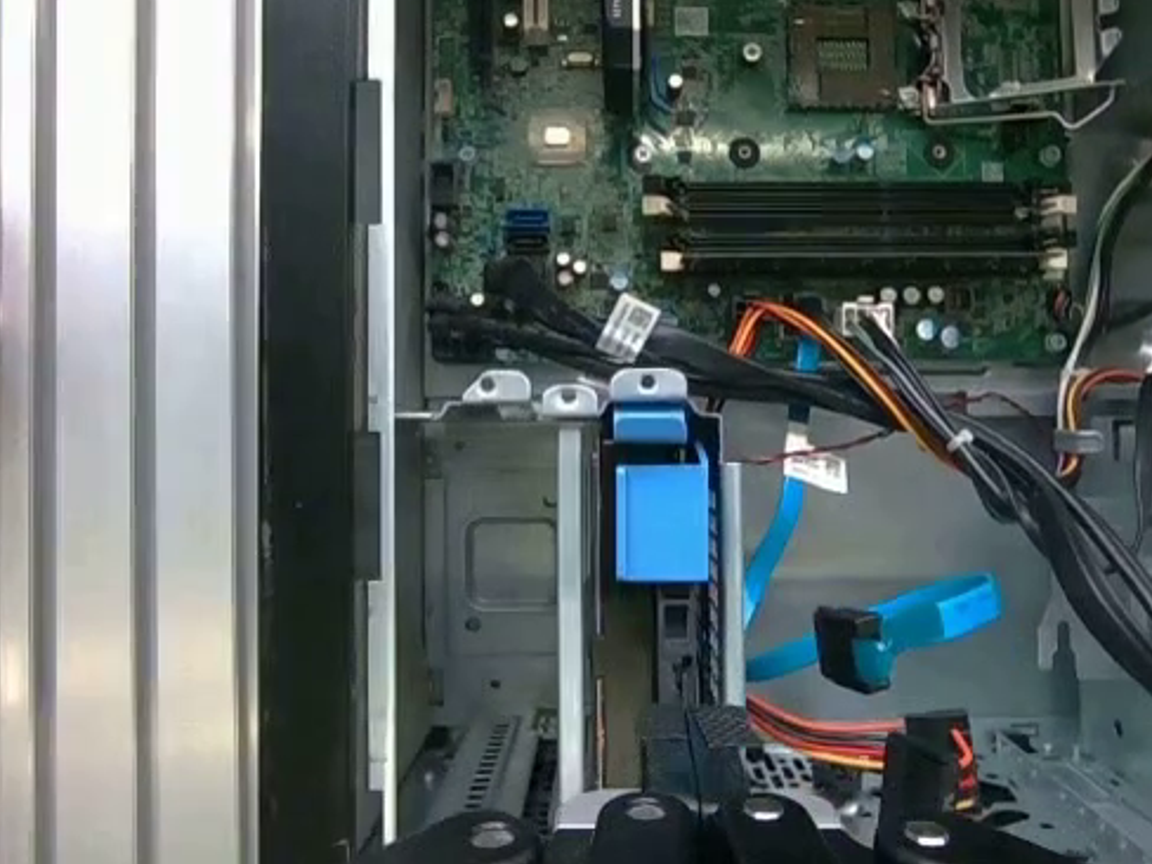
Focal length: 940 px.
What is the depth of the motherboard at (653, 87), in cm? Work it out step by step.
Real size ≈ 22.1 cm
Endpoints: (433, 87), (1030, 87)
Size in the image = 1030 − 433 = 597 px
Depth = focal length × real size ÷ size in the image = 940 × 22.1 ÷ 597 = 34.8 cm
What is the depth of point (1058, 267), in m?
0.338
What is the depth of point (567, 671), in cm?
21.3
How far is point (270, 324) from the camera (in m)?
0.194
